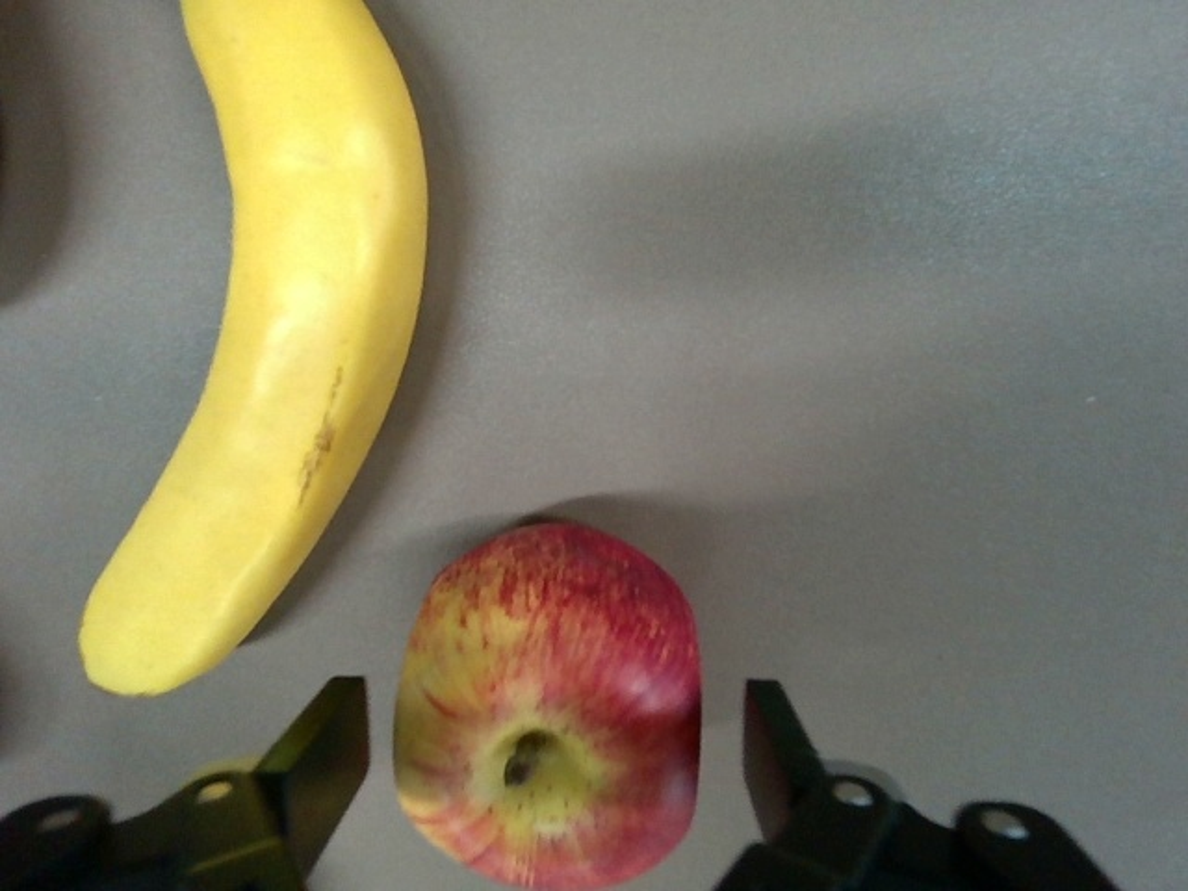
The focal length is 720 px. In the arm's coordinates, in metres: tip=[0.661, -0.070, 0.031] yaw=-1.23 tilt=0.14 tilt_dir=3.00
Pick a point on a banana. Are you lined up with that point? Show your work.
Banana: pixel (270, 353)
Going straight down, the gripper lands at: (554, 725)
Gap right in the picture: about -0.055 m
Gap up in the picture: about 0.085 m
Picture right, in the arm's axes = (cos(yaw), sin(yaw)) = (cos(-1.23), sin(-1.23)) = (0.334, -0.942)
Picture up, in the arm's axes = (-sin(yaw), cos(yaw)) = (0.942, 0.334)
Move = gap right * picture right + gap up * picture up = -0.055 * (0.334, -0.942) + 0.085 * (0.942, 0.334) = (0.062, 0.080) m
Target = tip + move = (0.661, -0.070) + (0.062, 0.080) = (0.723, 0.010) m
Distance to move = sqrt(0.062^2 + 0.080^2) = 0.101 m
Lined up (within 0.02 m)? 0.101 >= 0.02, so no
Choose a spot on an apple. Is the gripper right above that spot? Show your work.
Apple: pixel (550, 715)
Going straight down, the gripper lands at: (554, 725)
Gap right in the picture: about 0.004 m
Gap up in the picture: about 0.020 m
Picture right, in the arm's axes = (cos(yaw), sin(yaw)) = (cos(-1.23), sin(-1.23)) = (0.334, -0.942)
Picture up, in the arm's axes = (-sin(yaw), cos(yaw)) = (0.942, 0.334)
Move = gap right * picture right + gap up * picture up = 0.004 * (0.334, -0.942) + 0.020 * (0.942, 0.334) = (0.020, 0.003) m
Target = tip + move = (0.661, -0.070) + (0.020, 0.003) = (0.681, -0.067) m
Distance to move = sqrt(0.020^2 + 0.003^2) = 0.02022 m
Lined up (within 0.02 m)? 0.02022 >= 0.02, so no
